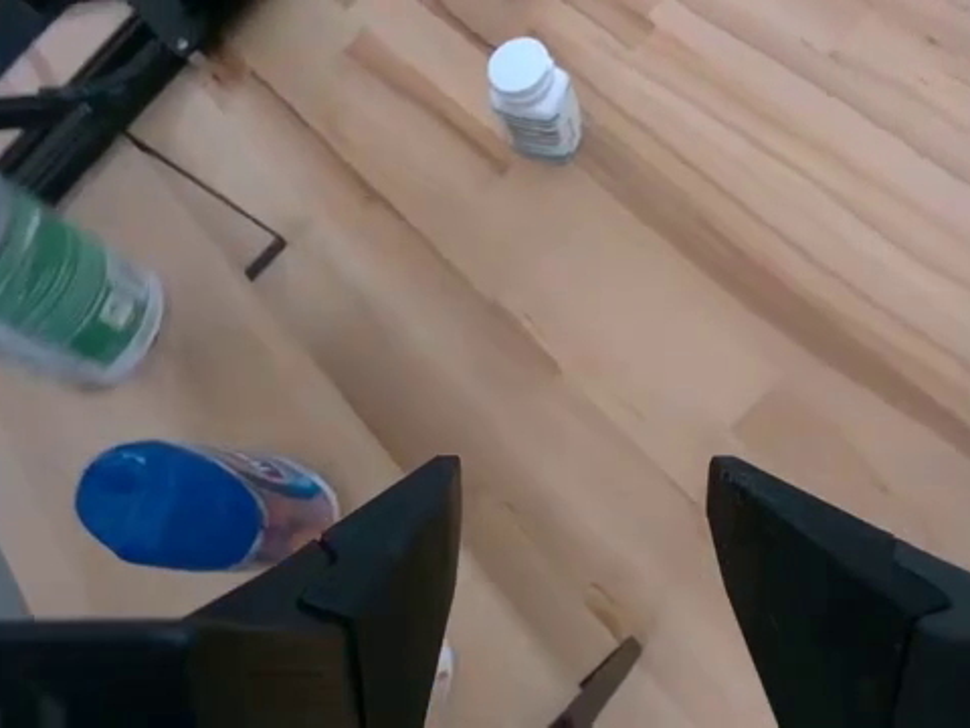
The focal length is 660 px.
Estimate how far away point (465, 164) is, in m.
0.500
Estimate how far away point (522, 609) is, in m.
0.414
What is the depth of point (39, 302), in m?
0.252
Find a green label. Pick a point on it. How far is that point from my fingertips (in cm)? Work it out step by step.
Where the fingertips would meet: at (594, 479), depth ~ 10.9 cm
Green label: at (41, 294), depth ~ 25.2 cm
Forward = object depth - fingertip depth = 25.2 - 10.9 = 14.3 cm
Right of the fingertips ~ -20.0 cm
Down from the fingertips ~ -4.7 cm
Straight-line distance = sqrt(forward**2 + right**2 + down**2) = sqrt(14.3**2 + (-20.0)**2 + (-4.7)**2) = 25.0 cm
